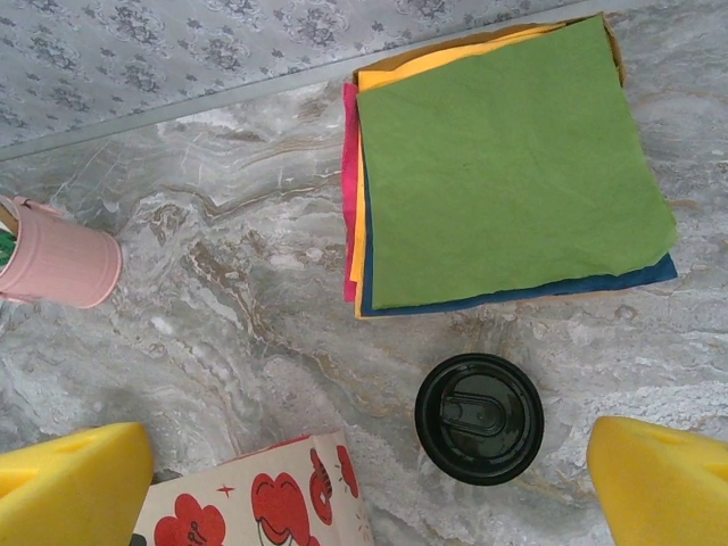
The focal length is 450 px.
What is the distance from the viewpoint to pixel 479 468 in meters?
0.311

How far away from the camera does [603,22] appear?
0.327m

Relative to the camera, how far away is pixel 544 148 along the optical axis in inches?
12.59

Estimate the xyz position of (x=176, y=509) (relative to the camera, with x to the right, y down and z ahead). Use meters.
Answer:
(-0.078, 0.097, 0.181)

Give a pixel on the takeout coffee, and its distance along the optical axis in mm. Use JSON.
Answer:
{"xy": [479, 419], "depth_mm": 327}

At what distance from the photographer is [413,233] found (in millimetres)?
339

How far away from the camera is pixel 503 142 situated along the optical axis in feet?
1.088

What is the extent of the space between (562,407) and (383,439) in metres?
0.142

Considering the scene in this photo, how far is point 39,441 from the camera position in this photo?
49.2 centimetres

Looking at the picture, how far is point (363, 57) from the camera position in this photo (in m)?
0.474

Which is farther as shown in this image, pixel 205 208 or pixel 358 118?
pixel 205 208

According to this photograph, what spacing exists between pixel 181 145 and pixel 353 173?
0.259m

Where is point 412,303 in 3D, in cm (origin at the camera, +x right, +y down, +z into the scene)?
(3.3, 2.1, 31.0)

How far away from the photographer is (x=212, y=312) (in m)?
0.454

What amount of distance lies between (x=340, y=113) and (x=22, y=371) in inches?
19.01

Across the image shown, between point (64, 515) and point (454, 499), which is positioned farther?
point (454, 499)

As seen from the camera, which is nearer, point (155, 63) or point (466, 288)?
point (466, 288)

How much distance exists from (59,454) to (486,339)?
32.0 centimetres
